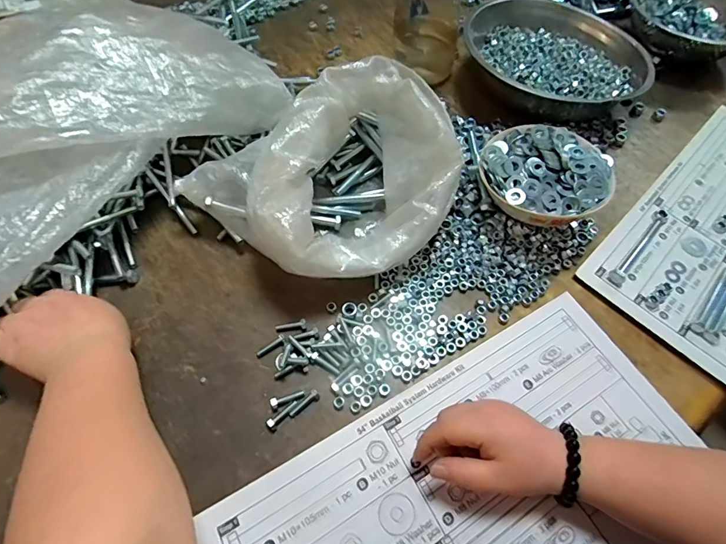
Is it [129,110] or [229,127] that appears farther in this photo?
[229,127]

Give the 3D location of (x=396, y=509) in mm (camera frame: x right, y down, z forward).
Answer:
(29, 189, 343)

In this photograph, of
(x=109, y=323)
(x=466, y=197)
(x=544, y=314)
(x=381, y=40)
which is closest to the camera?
(x=109, y=323)

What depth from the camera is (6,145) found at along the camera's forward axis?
1.243 ft

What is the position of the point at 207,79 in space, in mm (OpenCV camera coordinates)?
(-166, -209, 470)

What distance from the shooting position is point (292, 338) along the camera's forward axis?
1.347 ft

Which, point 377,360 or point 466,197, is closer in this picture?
point 377,360

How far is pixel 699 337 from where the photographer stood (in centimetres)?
39.9

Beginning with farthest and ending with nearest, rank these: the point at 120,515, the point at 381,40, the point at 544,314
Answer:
the point at 381,40, the point at 544,314, the point at 120,515

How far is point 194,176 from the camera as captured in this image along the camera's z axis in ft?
1.463

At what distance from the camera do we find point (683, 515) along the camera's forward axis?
0.268 meters

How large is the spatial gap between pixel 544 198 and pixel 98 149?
435 millimetres

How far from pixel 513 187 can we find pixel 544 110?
0.185m

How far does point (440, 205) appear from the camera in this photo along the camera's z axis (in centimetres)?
41.9

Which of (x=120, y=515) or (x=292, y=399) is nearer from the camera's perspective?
(x=120, y=515)

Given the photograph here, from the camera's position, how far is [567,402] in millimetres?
377

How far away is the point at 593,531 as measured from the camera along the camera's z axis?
1.072 feet

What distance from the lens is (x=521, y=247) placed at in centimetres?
44.6

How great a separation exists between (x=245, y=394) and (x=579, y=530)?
301 millimetres

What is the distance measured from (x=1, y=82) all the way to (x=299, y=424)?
1.280 feet

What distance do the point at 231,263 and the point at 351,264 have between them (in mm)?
147

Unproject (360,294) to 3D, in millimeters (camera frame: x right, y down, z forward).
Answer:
(-1, 22, 438)

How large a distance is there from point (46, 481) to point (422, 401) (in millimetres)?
261
